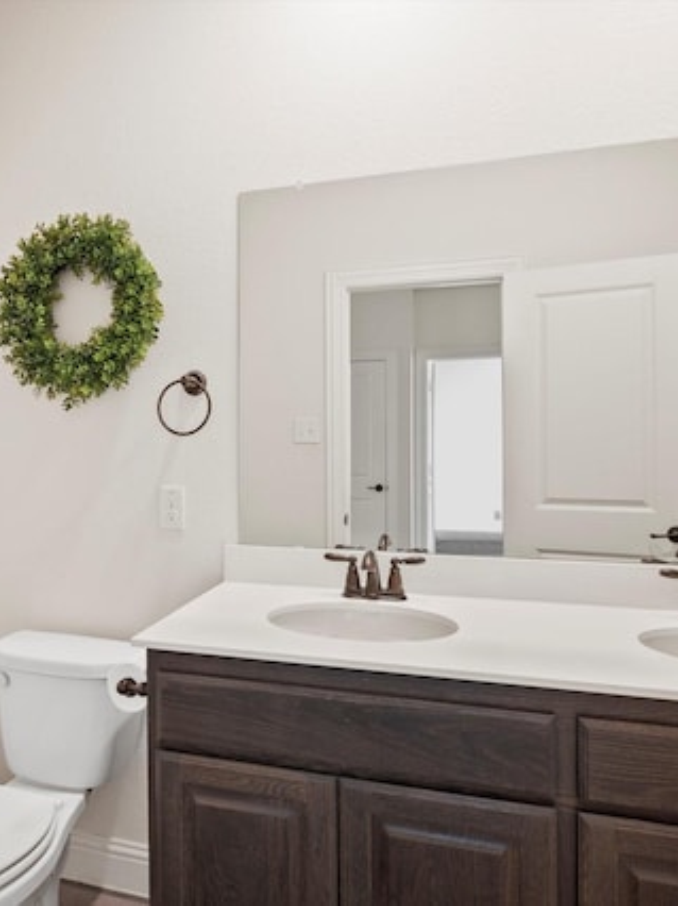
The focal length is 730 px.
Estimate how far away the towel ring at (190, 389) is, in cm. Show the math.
Edges: (185, 372), (185, 438)
Actual size ≈ 18.3 cm
Size in pixels = 438 − 372 = 66 px
Distance from the camera = focal length × actual size ÷ size in pixels = 730 × 18.3 ÷ 66 = 202.4 cm
